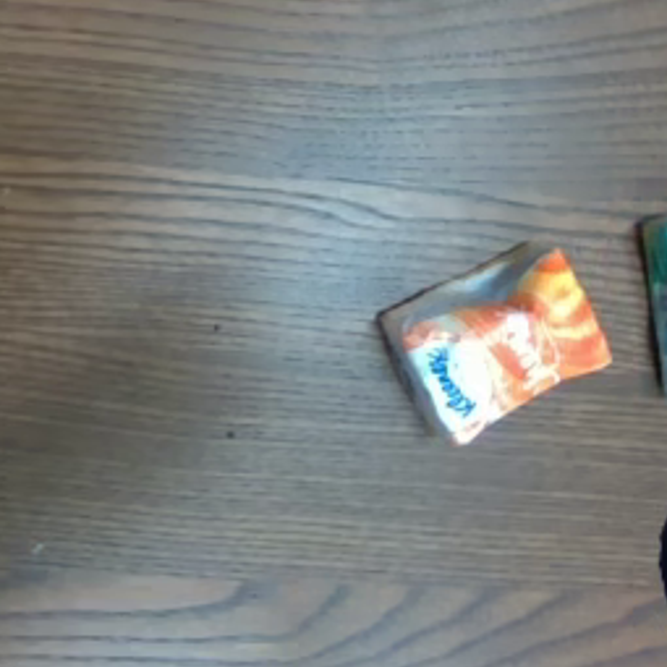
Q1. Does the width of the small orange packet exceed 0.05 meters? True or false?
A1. true

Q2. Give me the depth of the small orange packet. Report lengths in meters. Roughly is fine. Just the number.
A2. 0.32

